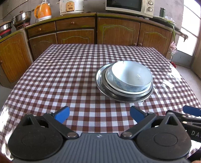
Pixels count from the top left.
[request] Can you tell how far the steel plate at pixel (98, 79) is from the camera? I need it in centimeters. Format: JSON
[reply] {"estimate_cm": 31.5}
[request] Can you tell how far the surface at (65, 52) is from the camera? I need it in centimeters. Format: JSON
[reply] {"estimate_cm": 54.6}
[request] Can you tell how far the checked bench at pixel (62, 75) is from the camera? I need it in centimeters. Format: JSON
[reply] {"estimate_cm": 37.6}
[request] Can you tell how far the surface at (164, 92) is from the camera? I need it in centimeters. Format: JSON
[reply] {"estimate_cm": 31.1}
